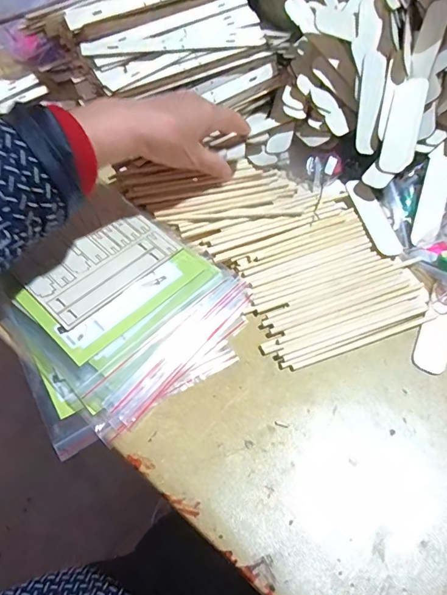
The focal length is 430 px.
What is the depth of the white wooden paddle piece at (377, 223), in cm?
45.6
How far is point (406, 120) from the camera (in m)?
0.462
